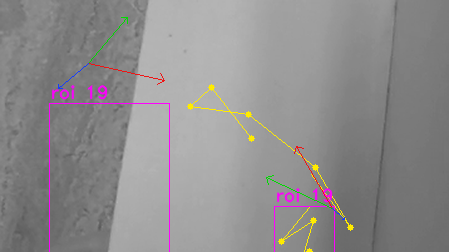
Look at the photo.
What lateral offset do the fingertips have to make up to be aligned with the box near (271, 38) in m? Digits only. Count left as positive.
-0.004
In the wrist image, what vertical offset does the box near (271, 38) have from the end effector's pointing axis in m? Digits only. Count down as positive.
-0.043
